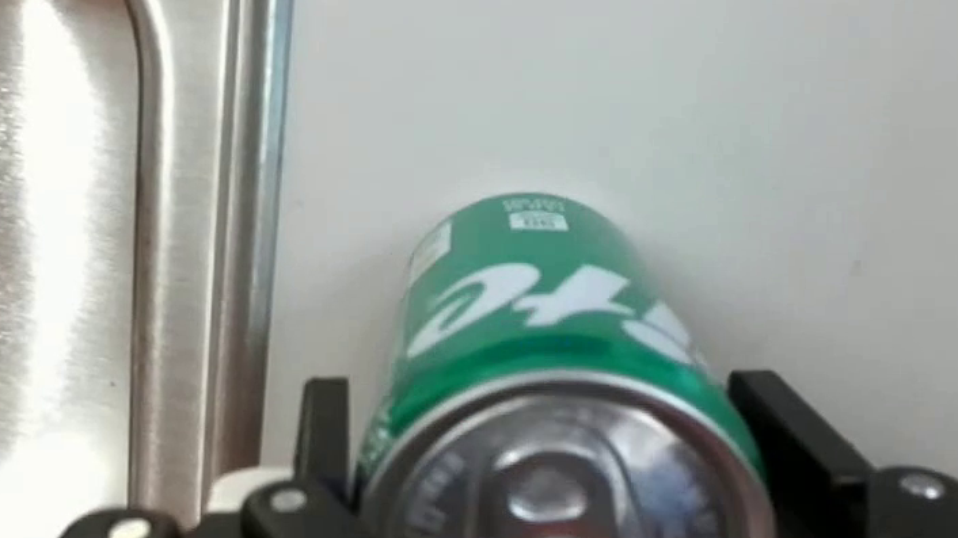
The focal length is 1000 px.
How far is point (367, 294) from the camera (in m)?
0.240
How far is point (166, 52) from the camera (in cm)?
22.8
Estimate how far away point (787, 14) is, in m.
0.201
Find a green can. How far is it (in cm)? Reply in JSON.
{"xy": [557, 450], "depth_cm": 12.7}
